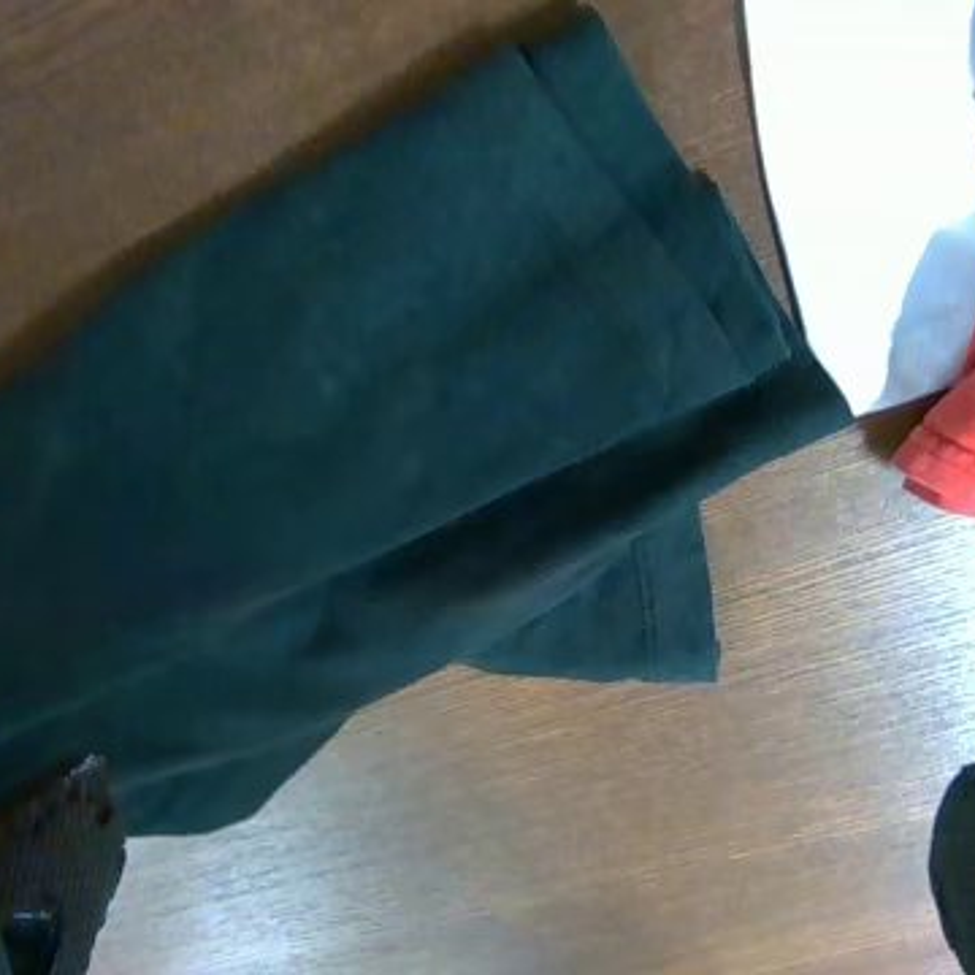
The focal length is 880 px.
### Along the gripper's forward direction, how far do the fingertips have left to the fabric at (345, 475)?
0.196 m

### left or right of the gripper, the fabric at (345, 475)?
left

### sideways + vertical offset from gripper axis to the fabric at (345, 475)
left by 0.061 m, down by 0.048 m

